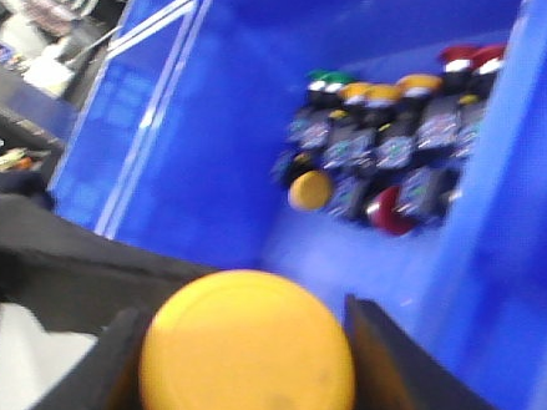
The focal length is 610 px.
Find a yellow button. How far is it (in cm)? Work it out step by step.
Pixel: (247, 368)
Edges: (140, 379), (353, 379)
Span in the image = 353 − 140 = 213 px
Physical span ≈ 3.4 cm
Depth = focal length × physical span ÷ span in the image = 610 × 3.4 ÷ 213 = 9.7 cm
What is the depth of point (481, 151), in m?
0.219
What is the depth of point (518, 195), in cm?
21.3
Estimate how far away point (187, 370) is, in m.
0.095
